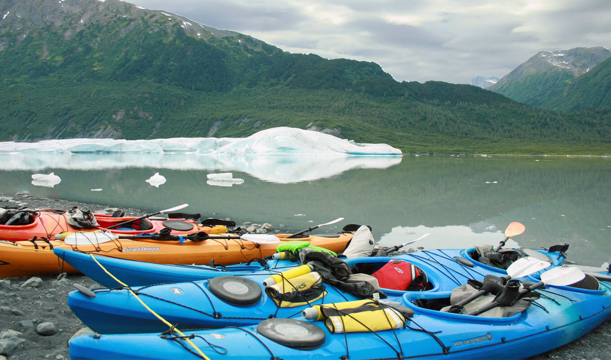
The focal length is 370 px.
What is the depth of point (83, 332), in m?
3.24
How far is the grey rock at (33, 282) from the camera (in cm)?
453.1
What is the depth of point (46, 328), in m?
3.34
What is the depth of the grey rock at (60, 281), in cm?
469.1
